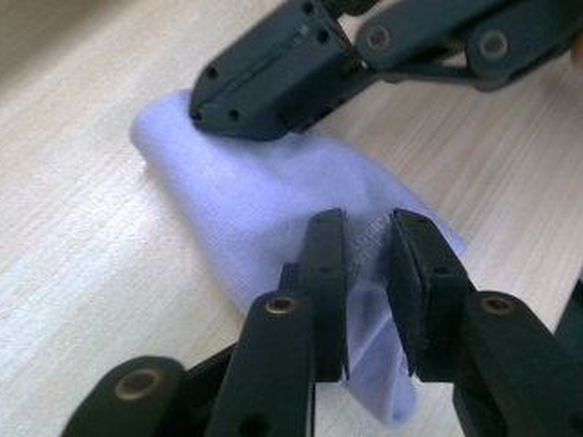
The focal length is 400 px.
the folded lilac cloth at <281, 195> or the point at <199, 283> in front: The folded lilac cloth at <281, 195>.
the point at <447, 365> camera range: 0.07 meters.
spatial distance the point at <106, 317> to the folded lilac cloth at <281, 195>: 0.06 meters.
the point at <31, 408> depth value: 0.10 meters.
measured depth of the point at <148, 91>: 0.13 meters.
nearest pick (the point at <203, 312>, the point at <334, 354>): The point at <334, 354>.
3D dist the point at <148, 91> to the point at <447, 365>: 0.11 meters.
